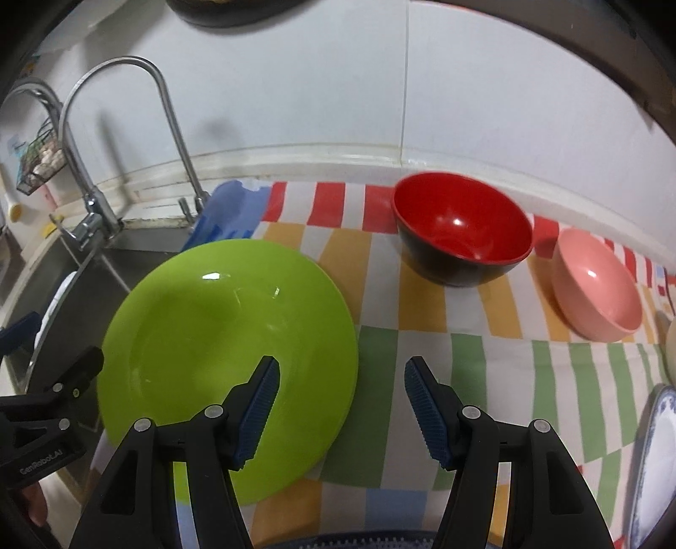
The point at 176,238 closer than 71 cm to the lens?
Yes.
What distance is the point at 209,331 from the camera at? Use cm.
17.6 cm.
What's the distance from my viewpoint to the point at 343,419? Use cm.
12.7 cm.
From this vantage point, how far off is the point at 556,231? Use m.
0.222 m.
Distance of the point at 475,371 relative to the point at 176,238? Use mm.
354 mm.
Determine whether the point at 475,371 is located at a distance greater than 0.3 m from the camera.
No.
